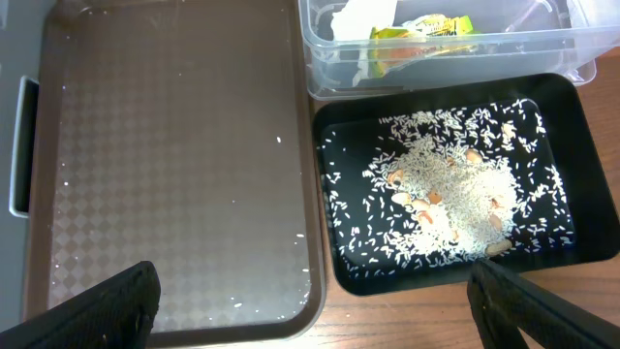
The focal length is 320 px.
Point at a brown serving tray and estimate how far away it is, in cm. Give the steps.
Location: (174, 145)
Edges: (33, 173), (313, 173)
Size in the image = 313 - 33 = 280 px
Actual size: about 29.8 cm
Distance = focal length * actual size / size in the image = 320 * 29.8 / 280 = 34.1 cm
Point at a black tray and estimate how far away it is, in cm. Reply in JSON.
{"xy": [322, 194], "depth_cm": 32.9}
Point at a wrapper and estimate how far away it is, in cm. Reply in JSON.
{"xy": [426, 27], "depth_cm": 34.3}
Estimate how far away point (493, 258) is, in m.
0.320
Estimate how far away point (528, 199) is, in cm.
33.2
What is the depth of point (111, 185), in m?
0.341
